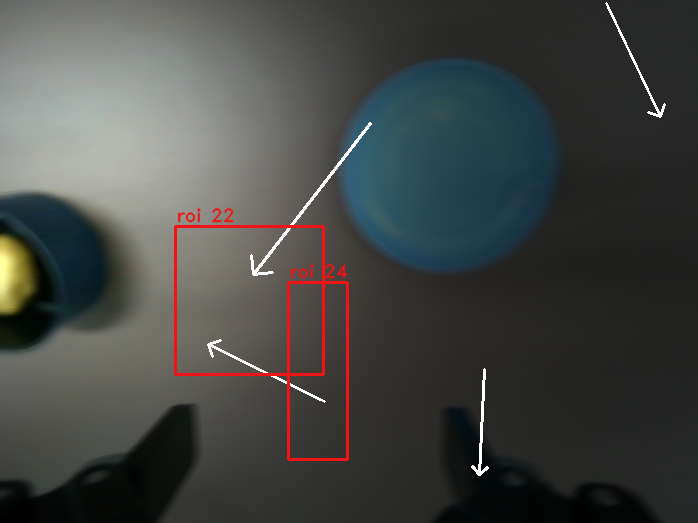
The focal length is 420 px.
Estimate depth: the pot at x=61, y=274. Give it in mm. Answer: 435 mm
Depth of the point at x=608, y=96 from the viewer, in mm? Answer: 384 mm
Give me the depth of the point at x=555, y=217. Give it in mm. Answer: 424 mm
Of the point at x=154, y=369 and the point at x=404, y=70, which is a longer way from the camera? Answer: the point at x=154, y=369
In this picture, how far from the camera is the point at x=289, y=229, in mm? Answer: 463 mm
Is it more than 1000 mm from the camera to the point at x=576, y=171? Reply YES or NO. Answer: NO
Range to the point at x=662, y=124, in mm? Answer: 386 mm
